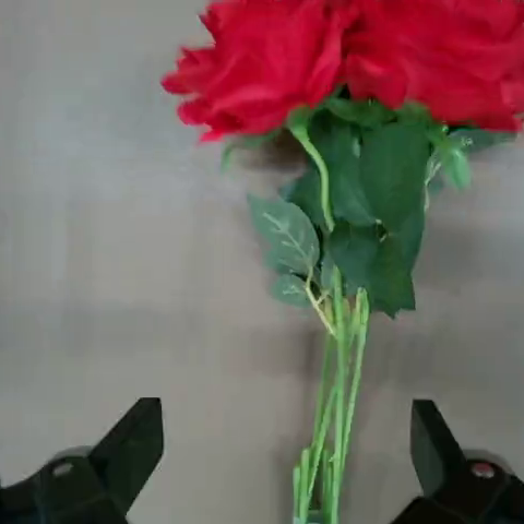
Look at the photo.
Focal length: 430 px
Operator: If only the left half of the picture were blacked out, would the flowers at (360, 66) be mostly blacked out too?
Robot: No
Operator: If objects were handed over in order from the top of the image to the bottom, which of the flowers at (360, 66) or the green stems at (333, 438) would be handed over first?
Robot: The flowers
